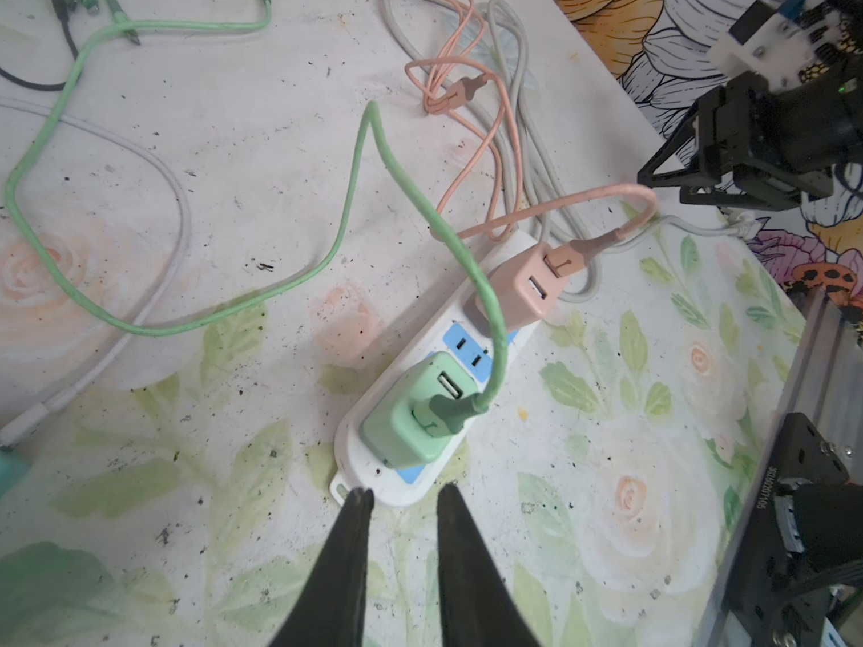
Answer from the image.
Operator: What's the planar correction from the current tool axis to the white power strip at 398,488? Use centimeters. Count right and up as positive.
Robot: [-0.2, -7.2]
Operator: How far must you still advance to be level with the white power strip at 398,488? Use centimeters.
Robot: 6.3
